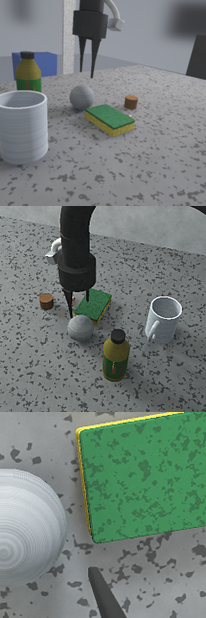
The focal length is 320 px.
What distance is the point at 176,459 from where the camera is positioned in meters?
0.20

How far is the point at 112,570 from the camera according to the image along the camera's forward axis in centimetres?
23.8

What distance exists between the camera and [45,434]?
0.20 m

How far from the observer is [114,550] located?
23.4cm

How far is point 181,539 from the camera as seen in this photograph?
0.24m

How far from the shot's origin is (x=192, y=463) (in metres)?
0.20
